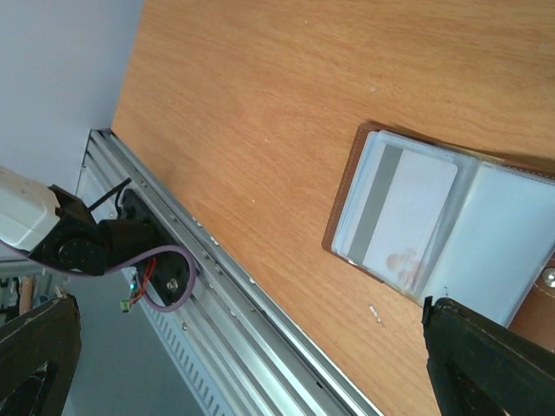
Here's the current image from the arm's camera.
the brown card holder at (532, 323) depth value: 18.3 centimeters
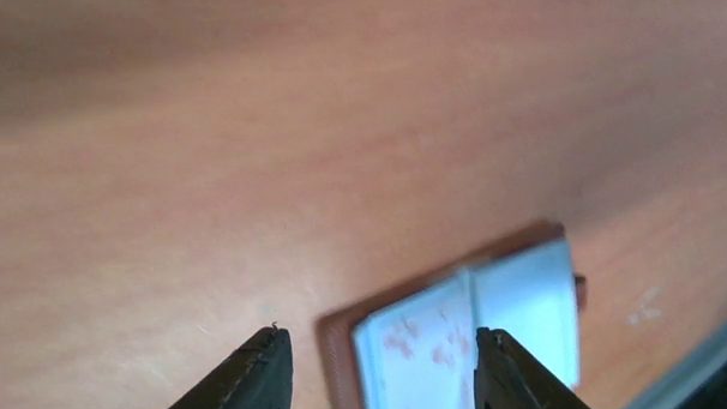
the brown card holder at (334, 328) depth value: 20.8 centimeters
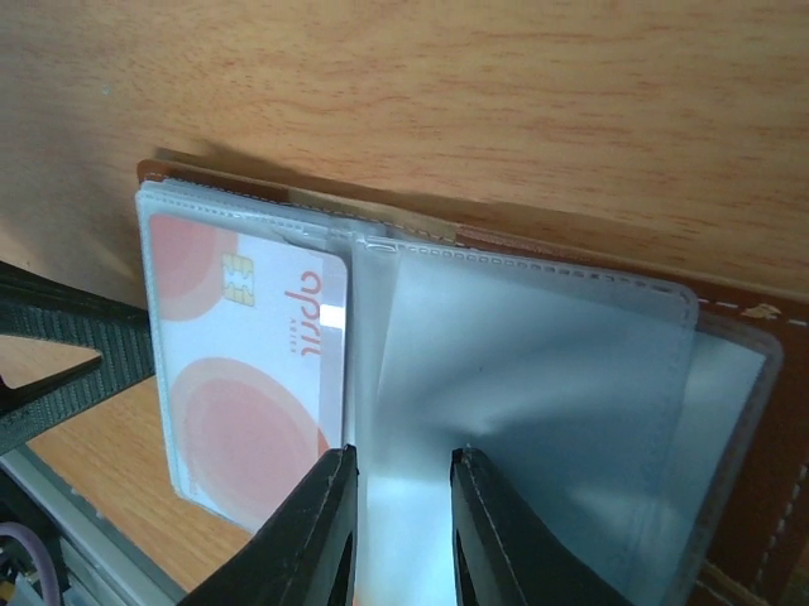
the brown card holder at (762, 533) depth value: 7.5 centimeters
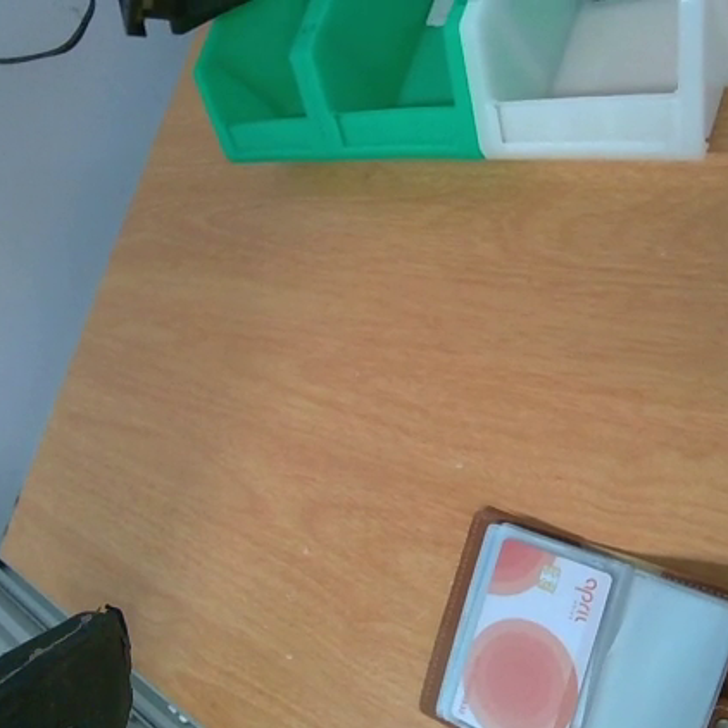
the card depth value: 30.0 centimeters
